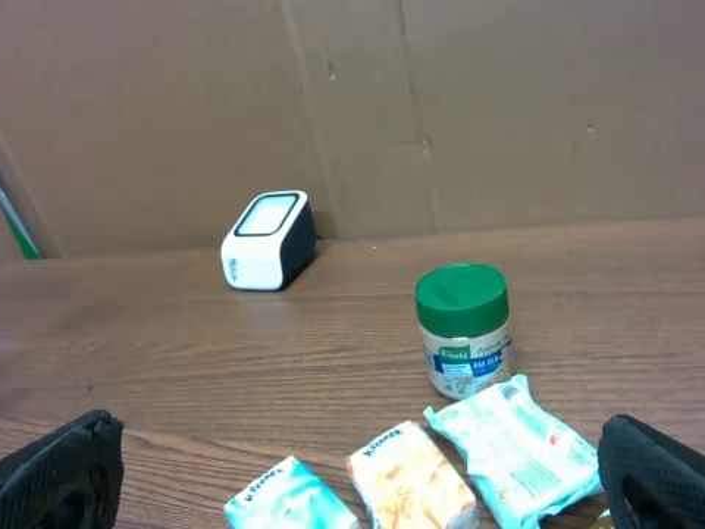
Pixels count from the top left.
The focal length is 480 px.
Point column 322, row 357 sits 44 cm from the camera.
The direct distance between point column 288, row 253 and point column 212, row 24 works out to 32 cm.
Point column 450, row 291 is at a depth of 33 cm.
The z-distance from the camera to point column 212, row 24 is 62 cm.
